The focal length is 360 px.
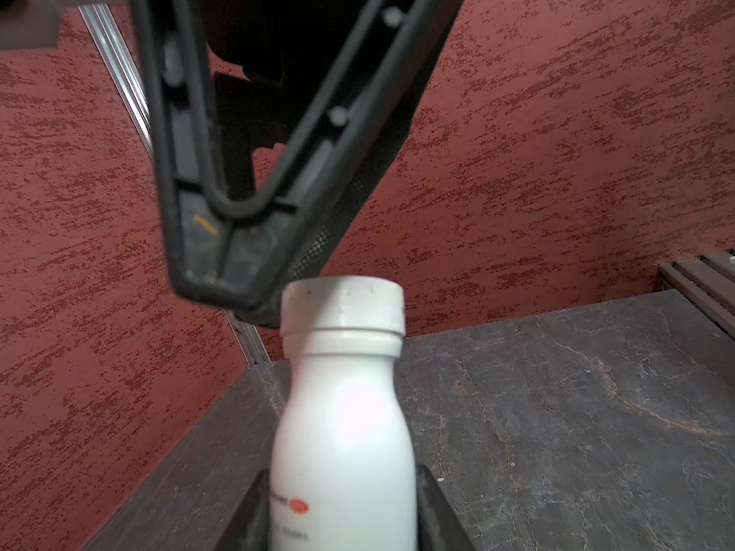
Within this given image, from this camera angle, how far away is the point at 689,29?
450 mm

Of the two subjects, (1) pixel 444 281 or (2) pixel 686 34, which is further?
(1) pixel 444 281

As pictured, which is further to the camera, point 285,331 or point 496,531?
point 496,531

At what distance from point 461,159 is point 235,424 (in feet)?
1.689

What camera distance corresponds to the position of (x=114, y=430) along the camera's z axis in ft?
1.634

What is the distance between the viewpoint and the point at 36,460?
0.407 m

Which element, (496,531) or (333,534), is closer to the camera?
(333,534)

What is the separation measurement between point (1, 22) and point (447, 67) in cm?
52.0

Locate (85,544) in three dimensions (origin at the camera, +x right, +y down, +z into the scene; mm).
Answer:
(-348, 310, 411)

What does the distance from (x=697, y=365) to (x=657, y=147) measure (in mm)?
277

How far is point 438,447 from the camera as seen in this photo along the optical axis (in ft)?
1.221

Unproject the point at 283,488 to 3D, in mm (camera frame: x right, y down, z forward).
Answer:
(-18, 42, 73)

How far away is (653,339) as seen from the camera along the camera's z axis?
1.346ft

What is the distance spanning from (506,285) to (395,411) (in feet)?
1.861

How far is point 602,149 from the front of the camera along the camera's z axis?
51.0 cm

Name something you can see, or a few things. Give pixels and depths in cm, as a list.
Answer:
- white bottle [343, 436]: 7.3 cm

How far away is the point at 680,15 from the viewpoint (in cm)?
44.7

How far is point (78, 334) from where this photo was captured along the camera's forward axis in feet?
1.578
